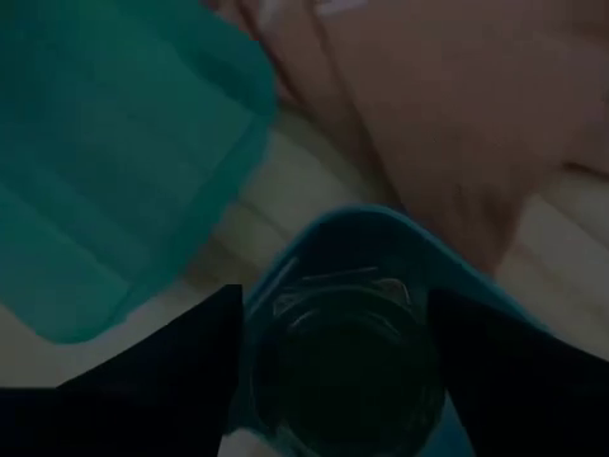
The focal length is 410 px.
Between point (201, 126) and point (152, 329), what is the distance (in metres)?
0.106

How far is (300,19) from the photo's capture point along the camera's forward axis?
193 millimetres

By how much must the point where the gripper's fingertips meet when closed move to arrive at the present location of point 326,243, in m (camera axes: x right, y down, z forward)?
(-0.002, -0.014, 0.046)

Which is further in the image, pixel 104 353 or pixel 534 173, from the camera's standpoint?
pixel 104 353

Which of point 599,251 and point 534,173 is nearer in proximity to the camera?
point 534,173

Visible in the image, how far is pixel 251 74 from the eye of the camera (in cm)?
19.4

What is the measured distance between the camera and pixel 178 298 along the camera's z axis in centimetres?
21.0

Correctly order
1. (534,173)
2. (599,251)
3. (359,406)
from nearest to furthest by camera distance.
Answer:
(359,406)
(534,173)
(599,251)

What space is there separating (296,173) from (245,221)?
0.035 metres

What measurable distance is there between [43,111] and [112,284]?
99mm

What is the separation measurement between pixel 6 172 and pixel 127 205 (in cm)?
6.8

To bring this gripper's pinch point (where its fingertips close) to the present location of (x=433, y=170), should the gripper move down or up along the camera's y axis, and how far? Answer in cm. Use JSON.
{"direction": "up", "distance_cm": 4.2}

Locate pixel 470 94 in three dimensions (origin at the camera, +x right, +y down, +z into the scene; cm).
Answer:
(6.8, -5.5, 17.0)

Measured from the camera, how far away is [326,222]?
148mm

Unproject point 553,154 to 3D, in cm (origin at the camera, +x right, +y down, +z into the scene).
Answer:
(9.3, -2.8, 15.4)

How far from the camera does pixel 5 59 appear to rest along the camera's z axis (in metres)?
0.218

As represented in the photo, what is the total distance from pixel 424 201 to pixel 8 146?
0.696 ft

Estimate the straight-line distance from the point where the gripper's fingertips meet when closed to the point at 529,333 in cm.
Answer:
4.5

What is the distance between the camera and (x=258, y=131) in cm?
20.9

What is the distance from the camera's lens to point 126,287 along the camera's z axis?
0.688 ft

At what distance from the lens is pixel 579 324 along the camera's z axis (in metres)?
0.200

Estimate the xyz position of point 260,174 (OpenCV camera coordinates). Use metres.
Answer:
(-0.022, -0.027, 0.210)

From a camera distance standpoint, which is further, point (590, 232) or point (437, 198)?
point (590, 232)

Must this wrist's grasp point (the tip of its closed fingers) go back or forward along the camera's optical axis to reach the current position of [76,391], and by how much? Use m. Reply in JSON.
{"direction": "back", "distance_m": 0.069}

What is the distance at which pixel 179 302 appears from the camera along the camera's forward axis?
210 millimetres

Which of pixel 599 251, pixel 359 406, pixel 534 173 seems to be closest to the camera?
pixel 359 406

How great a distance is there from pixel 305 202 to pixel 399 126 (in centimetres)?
6.0
